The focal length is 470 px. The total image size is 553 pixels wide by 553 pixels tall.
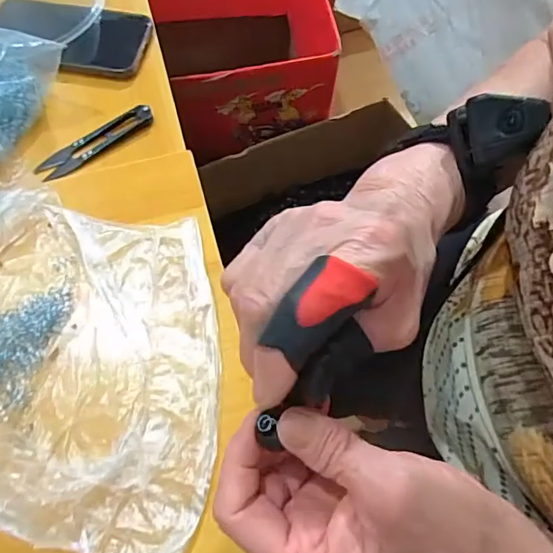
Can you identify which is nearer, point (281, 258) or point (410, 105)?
point (281, 258)

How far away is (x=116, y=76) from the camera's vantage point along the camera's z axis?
15.68 inches

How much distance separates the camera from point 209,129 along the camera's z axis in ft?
2.270

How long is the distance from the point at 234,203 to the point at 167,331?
1.574 ft

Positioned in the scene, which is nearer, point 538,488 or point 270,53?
point 538,488

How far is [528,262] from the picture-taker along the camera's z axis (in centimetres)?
20.4

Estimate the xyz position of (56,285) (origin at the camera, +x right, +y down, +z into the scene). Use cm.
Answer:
(-15.3, 0.6, 32.3)

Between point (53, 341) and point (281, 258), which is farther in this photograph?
point (53, 341)

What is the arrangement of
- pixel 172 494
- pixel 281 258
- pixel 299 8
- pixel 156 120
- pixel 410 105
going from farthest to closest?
pixel 299 8
pixel 410 105
pixel 156 120
pixel 172 494
pixel 281 258

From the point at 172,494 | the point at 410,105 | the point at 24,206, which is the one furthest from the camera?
the point at 410,105

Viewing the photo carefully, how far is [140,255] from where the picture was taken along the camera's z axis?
332 millimetres

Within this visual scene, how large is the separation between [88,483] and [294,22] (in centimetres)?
91.5

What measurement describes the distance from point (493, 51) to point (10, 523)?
66.1 cm

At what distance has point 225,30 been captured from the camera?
2.999 ft

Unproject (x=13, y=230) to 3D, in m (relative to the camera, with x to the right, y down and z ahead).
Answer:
(-0.191, -0.033, 0.333)

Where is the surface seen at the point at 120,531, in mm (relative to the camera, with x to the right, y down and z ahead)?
(-87, 143, 265)

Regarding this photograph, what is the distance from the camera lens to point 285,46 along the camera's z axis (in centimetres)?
96.3

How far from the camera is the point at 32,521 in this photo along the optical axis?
259 millimetres

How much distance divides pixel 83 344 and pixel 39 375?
33 millimetres

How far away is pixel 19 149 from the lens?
36.3cm

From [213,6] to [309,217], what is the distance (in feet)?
2.763

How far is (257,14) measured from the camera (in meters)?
0.898

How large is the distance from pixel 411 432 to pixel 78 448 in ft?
0.767
